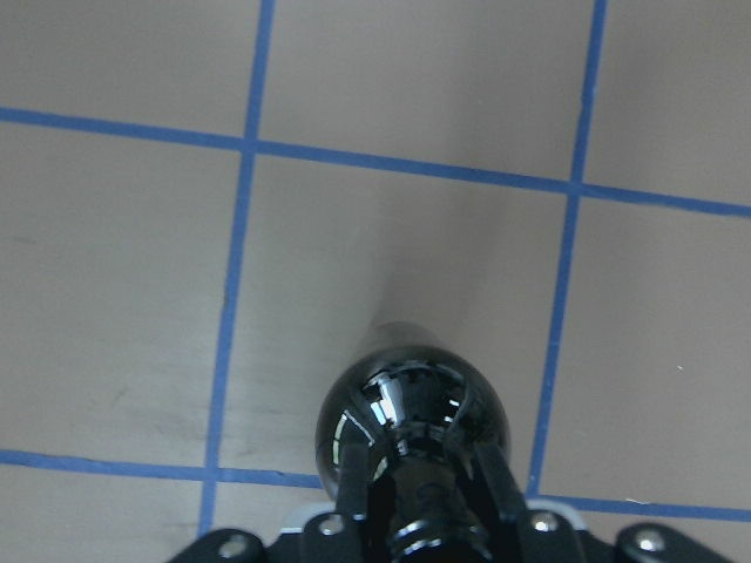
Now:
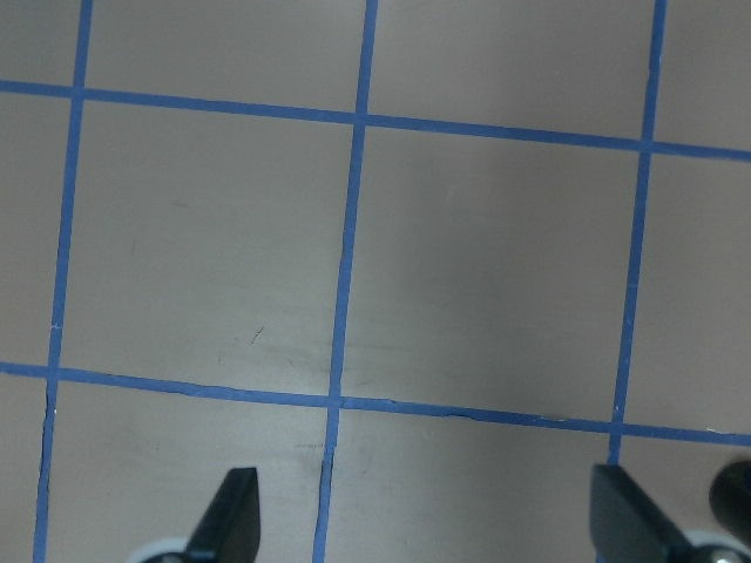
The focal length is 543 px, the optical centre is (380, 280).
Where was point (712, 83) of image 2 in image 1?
[648, 122]
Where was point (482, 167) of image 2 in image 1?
[391, 206]
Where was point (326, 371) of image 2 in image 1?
[202, 438]
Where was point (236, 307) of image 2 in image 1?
[93, 363]
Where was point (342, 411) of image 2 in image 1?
[219, 484]
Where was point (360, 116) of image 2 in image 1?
[249, 142]
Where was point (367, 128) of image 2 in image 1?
[257, 156]
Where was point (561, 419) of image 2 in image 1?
hidden
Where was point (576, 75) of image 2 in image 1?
[500, 105]
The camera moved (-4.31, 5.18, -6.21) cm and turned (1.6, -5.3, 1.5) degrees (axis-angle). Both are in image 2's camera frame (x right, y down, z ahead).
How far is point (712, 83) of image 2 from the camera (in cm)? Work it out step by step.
Match in image 1: (648, 122)
Lens distortion: small
Corrected for the turn = (648, 122) rotated by (-1.6, 5.3, -1.5) degrees = (707, 123)
Shift in y = 123 - 83 = 40 px
Pixels from centre = 123 - 280 = -157 px
Depth = (focal length · move down - pixels from centre · move ahead) / shift = (543 · 5.18 - (-157) · (-6.21)) / 40 = (2812.74 - 974.97) / 40 = 1837.77 / 40 = 45.9 cm
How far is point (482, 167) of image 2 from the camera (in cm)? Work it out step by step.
Match in image 1: (391, 206)
Lens distortion: small
Corrected for the turn = (391, 206) rotated by (-1.6, 5.3, -1.5) degrees = (440, 220)
Shift in y = 220 - 167 = 53 px
Pixels from centre = 220 - 280 = -60 px
Depth = (focal length · move down - pixels from centre · move ahead) / shift = (543 · 5.18 - (-60) · (-6.21)) / 53 = (2812.74 - 372.6) / 53 = 2440.14 / 53 = 46.0 cm
